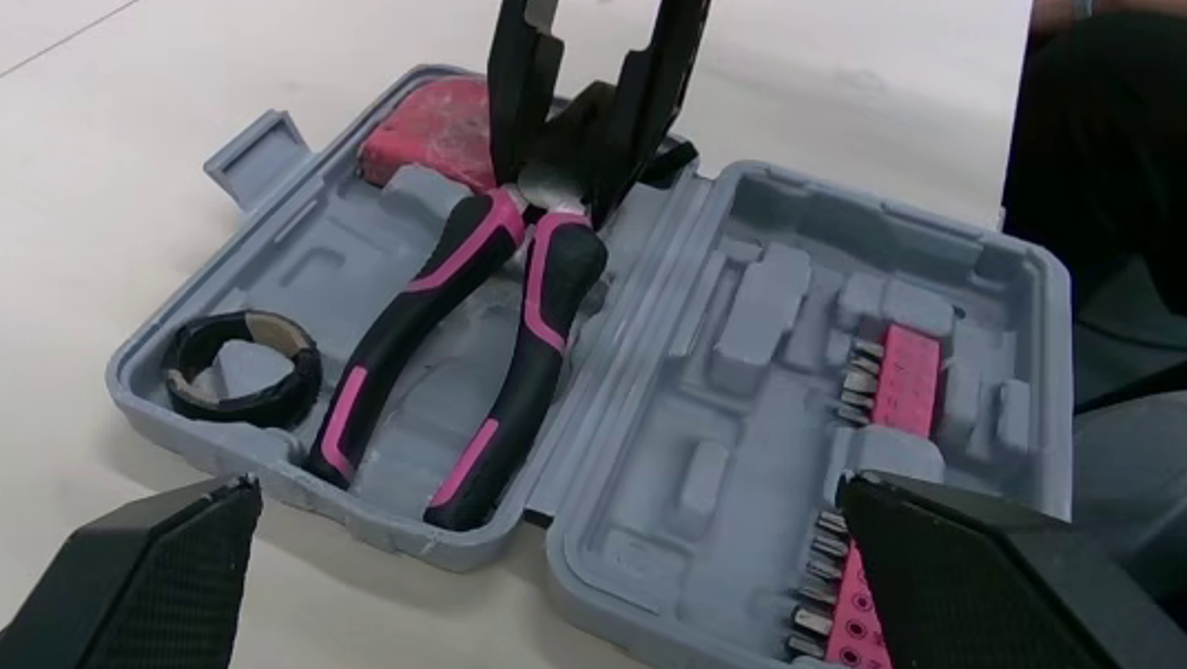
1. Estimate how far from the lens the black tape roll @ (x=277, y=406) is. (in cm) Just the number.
23.3
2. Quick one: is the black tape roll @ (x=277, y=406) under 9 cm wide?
yes
